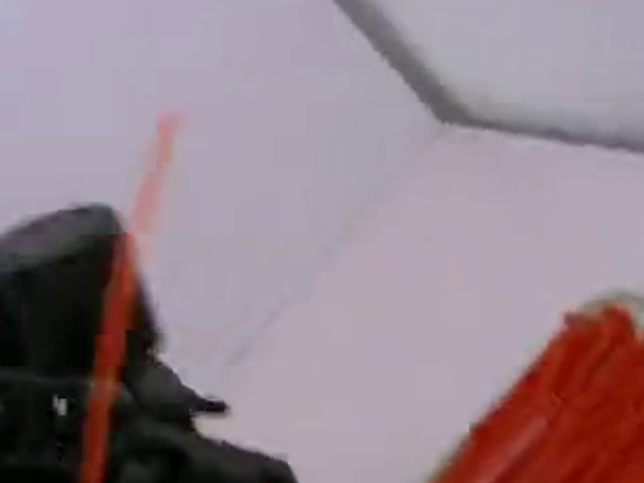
Input: what depth is point (x=525, y=155) at
Output: approx. 0.813 m
Input: Depth of point (x=630, y=48) from the viewer?
Output: approx. 0.620 m
Input: Looking at this photo, is point (x=89, y=416) or point (x=7, y=210) farther from where the picture was taken?
Output: point (x=7, y=210)
Input: Which would the camera see as farther away: point (x=544, y=393) or point (x=381, y=315)?
Output: point (x=381, y=315)
Input: Camera distance of point (x=515, y=128)?
Output: approx. 0.894 m
Input: Point (x=525, y=155) and point (x=7, y=210): distance?
Output: approx. 0.529 m
